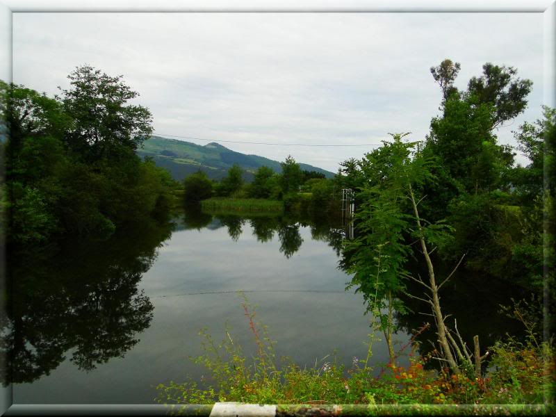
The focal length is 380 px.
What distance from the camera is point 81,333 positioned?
9.01 metres

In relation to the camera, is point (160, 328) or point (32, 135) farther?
point (32, 135)

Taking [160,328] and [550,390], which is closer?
[550,390]

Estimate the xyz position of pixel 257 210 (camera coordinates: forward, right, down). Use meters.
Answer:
(44.97, -2.43, 0.29)

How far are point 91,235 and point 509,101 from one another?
78.3 ft

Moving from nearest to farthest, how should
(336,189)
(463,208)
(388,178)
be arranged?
(388,178) < (463,208) < (336,189)

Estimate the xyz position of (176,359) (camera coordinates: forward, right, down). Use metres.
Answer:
(7.44, -1.98, 2.96)

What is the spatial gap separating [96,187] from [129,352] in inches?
523

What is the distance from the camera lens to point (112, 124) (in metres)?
18.2

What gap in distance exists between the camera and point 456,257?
54.1 ft

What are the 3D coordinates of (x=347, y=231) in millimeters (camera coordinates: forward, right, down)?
(31266, 5745, 1858)

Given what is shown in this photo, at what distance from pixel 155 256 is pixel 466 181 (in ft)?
48.1

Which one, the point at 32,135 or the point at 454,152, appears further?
the point at 454,152

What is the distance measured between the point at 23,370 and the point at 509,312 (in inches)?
467

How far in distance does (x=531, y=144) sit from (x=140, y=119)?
16.2 meters

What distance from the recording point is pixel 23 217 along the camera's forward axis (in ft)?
40.6

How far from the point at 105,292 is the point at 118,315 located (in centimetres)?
245

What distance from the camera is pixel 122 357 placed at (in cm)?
766

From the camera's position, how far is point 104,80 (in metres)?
17.2

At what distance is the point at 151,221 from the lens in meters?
28.0

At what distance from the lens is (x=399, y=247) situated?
5391 mm

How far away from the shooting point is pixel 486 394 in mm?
3523

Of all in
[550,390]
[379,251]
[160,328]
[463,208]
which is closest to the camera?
[550,390]
